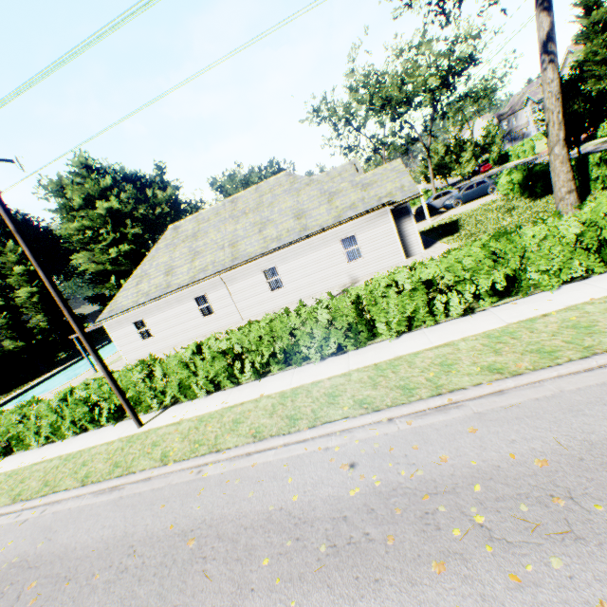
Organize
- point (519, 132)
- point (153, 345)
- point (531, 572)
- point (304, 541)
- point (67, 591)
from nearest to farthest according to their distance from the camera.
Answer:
point (531, 572), point (304, 541), point (67, 591), point (153, 345), point (519, 132)

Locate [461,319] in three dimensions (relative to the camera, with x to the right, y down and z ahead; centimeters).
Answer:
(435, 43, 837)

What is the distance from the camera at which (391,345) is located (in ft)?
28.0

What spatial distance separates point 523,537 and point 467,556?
25.9 inches

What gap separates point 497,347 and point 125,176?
80151mm

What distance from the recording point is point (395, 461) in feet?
16.6

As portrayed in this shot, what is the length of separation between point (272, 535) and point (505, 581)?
10.0 feet

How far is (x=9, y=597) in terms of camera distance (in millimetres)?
5602

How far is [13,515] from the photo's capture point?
8.28 m

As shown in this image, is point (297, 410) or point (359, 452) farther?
point (297, 410)

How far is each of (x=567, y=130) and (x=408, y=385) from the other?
74.5 ft

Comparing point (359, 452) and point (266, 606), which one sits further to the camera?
point (359, 452)

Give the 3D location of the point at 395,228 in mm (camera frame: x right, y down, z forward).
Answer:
(5051, -4161, 16750)

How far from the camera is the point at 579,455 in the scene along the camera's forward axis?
13.1ft

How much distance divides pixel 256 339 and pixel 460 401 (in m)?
5.89

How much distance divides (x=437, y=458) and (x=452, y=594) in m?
1.78

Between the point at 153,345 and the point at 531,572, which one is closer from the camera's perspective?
the point at 531,572

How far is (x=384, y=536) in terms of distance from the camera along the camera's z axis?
13.2 ft

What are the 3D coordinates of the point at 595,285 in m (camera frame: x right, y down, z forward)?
(7.02, -0.42, 7.31)

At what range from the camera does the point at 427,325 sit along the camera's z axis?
345 inches

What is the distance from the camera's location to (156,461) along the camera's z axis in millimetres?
7738

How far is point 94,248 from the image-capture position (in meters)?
45.5

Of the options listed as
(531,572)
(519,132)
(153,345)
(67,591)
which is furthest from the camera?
(519,132)
